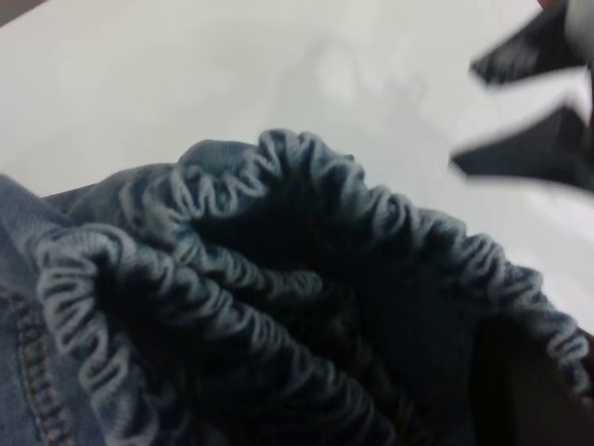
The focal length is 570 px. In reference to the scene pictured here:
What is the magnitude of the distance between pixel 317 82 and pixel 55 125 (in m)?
0.192

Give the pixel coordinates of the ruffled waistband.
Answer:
[278, 186]

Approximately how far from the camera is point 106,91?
0.363 meters

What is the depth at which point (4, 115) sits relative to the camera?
332mm

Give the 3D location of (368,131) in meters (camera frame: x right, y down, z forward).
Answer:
(0.050, -0.077, 0.443)

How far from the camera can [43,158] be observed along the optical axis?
0.334 meters

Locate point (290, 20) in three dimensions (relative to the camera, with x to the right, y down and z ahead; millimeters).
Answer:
(-9, -162, 444)

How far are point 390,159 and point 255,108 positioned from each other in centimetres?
11.3

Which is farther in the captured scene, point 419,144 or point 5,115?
point 419,144

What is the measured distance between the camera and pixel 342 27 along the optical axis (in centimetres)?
46.3

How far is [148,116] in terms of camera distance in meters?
0.369

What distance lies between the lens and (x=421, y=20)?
1.649 feet

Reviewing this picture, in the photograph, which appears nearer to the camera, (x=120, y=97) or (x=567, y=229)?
(x=120, y=97)

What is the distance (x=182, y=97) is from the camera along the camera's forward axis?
38.4cm

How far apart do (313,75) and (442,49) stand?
0.453 feet

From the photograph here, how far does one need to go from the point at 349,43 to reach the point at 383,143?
88mm

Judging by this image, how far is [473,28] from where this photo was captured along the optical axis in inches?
20.95
